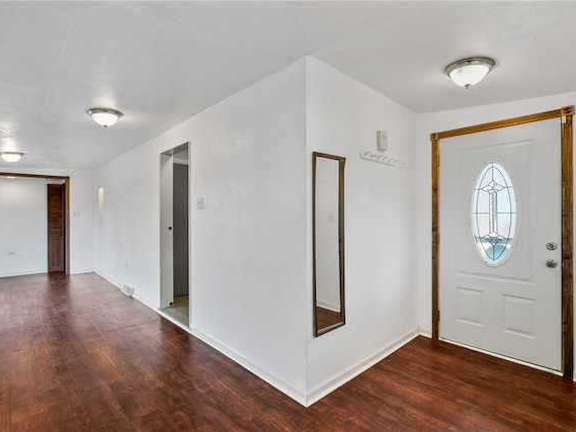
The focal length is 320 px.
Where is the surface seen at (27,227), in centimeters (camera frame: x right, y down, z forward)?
(-589, 25, 721)

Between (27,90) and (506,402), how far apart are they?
4471mm

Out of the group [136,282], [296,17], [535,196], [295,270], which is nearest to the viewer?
[296,17]

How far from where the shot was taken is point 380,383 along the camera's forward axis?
2.51 m

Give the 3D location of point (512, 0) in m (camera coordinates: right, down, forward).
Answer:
(1.11, -1.07, 1.59)

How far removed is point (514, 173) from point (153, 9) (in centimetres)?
308

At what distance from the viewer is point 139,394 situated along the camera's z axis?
7.89 feet

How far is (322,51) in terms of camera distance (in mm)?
2150

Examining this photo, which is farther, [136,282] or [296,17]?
[136,282]

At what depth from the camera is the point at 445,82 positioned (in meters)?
2.58

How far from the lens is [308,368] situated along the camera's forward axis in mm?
2247

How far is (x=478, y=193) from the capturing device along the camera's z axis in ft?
10.1

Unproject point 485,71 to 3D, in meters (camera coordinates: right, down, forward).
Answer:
(1.35, -0.99, 2.20)

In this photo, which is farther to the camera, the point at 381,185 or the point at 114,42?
the point at 381,185

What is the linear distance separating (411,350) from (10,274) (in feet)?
27.2

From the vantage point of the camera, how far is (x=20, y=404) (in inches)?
90.0

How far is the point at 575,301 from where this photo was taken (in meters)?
2.61

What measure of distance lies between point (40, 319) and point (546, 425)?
5240 mm

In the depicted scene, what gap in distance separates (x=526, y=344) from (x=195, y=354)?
3008 mm

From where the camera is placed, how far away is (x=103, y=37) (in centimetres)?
193

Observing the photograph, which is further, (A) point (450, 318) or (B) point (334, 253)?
(A) point (450, 318)

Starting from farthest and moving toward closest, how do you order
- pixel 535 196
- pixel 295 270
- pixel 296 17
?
1. pixel 535 196
2. pixel 295 270
3. pixel 296 17

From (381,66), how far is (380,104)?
0.59 m
